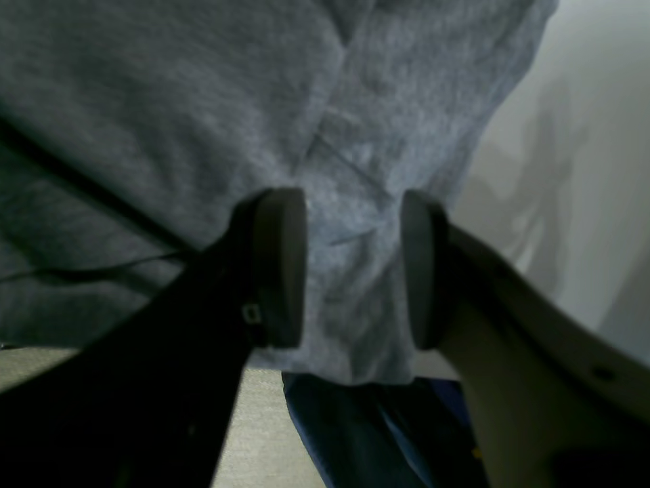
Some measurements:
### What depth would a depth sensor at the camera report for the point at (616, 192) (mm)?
260 mm

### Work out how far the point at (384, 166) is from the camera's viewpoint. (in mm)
185 mm

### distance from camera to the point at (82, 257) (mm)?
158 mm

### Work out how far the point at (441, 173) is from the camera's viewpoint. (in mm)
203 mm

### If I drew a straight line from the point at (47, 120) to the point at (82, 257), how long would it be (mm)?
54 mm

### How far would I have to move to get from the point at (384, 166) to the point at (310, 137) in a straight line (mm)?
40 mm

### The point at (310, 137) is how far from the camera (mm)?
171 mm

